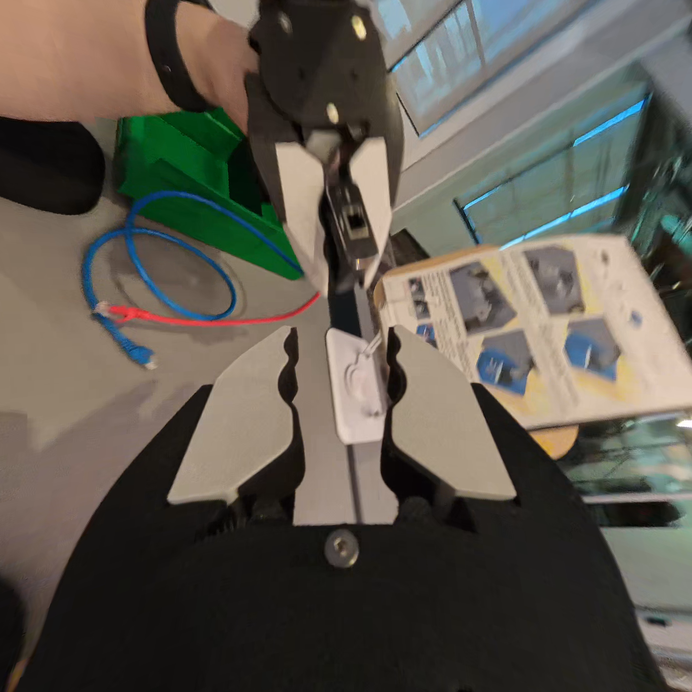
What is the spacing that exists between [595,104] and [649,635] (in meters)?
4.780

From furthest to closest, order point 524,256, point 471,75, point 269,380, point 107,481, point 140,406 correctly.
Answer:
1. point 471,75
2. point 524,256
3. point 140,406
4. point 107,481
5. point 269,380

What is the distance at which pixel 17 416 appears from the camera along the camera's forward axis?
0.222m

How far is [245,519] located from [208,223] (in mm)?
397

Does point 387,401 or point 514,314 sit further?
point 387,401

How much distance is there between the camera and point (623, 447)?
4221mm

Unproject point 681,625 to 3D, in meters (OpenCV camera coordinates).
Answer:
(2.863, 2.388, 2.481)

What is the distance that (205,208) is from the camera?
348 mm

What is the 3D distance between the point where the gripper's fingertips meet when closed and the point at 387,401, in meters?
0.586

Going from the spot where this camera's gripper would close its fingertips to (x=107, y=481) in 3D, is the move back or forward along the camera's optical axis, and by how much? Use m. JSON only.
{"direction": "forward", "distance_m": 0.108}

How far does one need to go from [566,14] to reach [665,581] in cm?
513.3

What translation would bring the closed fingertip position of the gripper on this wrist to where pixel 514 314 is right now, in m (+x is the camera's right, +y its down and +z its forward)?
(0.261, -0.041, 0.303)

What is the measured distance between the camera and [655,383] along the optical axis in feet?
1.307

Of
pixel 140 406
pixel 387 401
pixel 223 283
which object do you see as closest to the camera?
pixel 140 406

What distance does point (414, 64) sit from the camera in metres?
2.499

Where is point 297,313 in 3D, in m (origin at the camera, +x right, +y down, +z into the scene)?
(-0.087, -0.059, 0.525)

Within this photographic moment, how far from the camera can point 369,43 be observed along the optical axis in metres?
0.161

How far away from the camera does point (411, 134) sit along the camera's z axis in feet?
9.833

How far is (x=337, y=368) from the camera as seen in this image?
57.5cm

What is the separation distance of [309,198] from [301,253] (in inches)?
1.31

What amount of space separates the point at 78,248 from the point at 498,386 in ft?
1.745

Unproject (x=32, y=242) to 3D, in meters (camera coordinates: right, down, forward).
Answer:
(-0.285, -0.094, 0.264)

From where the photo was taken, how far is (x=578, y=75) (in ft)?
8.045

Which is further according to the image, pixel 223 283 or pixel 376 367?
pixel 376 367

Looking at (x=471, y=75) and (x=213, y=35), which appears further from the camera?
(x=471, y=75)

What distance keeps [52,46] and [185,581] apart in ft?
1.050

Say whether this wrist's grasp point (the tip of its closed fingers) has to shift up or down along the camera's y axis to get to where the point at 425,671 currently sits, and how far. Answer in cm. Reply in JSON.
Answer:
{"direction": "down", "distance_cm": 5.0}
